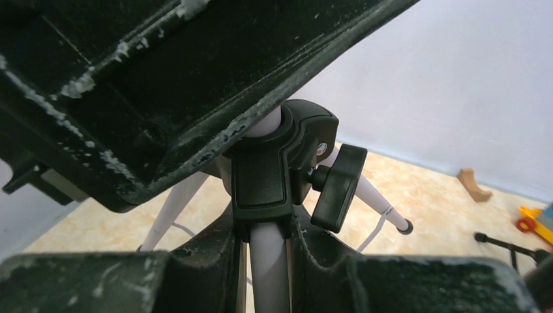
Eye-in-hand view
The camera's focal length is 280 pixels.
Of the two, the spot at pixel (x=147, y=227) and the spot at pixel (x=388, y=191), the one nearest the camera is the spot at pixel (x=147, y=227).
The distance from the camera to the spot at pixel (x=459, y=119) is 59.0 centimeters.
Given the spot at pixel (x=237, y=200) and the spot at pixel (x=240, y=49), the farther one from the lens is the spot at pixel (x=237, y=200).
In camera coordinates, the spot at pixel (x=290, y=237) has a depth of 9.8 centimeters.
